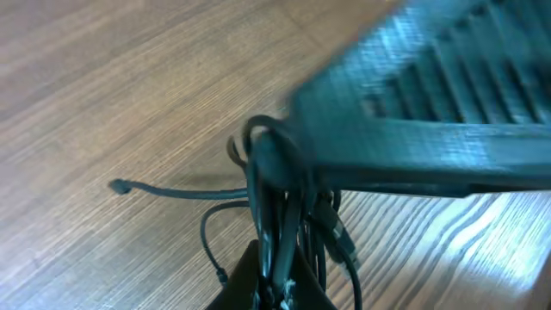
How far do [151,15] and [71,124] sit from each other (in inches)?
6.62

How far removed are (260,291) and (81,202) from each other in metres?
0.258

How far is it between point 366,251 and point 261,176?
21.9 cm

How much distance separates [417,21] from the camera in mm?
55

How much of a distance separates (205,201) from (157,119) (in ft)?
0.343

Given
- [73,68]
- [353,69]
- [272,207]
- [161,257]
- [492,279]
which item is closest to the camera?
[353,69]

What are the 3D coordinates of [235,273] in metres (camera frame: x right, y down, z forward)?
(-0.010, 0.029, 0.069)

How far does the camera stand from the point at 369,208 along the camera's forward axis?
28.1 centimetres

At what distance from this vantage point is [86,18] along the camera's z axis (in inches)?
13.39

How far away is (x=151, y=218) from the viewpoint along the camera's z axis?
25.8cm

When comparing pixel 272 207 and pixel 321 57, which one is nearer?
pixel 272 207

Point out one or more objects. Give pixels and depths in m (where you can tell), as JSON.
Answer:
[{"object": "cables", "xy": [277, 207]}, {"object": "small plug", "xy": [116, 186], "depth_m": 0.266}]

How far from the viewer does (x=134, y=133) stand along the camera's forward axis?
11.35 inches

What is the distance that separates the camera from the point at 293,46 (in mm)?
353

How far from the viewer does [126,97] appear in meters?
0.303

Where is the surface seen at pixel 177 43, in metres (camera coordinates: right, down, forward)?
(-0.119, -0.137, 0.338)

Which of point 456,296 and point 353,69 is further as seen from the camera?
point 456,296

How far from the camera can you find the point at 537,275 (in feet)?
0.891
